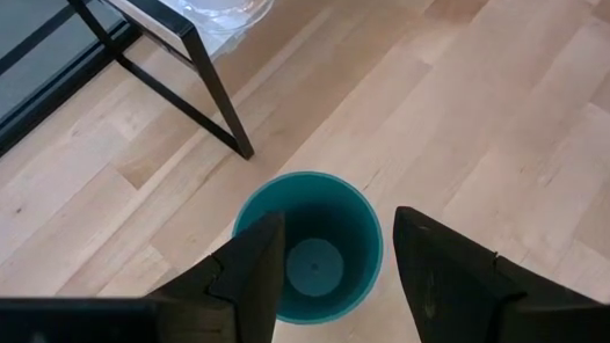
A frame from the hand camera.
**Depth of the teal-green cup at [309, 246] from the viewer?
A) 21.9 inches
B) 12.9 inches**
B) 12.9 inches

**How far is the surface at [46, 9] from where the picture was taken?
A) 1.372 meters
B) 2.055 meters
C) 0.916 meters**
A) 1.372 meters

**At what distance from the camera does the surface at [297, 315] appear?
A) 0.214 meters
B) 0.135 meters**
A) 0.214 meters

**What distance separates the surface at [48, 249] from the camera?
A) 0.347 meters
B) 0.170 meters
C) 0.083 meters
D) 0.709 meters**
A) 0.347 meters

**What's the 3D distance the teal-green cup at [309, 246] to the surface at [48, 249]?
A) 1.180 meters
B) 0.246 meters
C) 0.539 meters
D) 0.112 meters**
B) 0.246 meters

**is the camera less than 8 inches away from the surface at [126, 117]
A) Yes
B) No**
B) No

